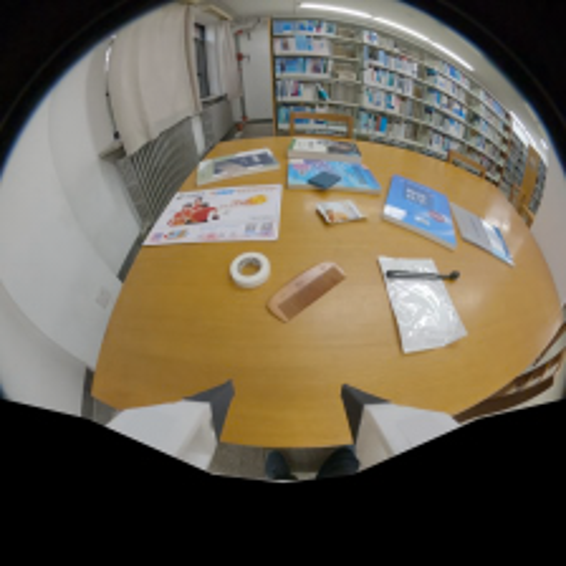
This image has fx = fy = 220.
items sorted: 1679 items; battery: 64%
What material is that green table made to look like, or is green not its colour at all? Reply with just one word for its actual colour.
Brown

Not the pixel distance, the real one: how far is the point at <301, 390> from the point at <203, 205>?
47.8cm

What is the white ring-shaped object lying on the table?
It is a roll of tape.

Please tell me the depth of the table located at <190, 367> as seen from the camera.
27.8cm

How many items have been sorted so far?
1679 items

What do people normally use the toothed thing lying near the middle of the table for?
Combing hair

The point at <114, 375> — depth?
26.0cm

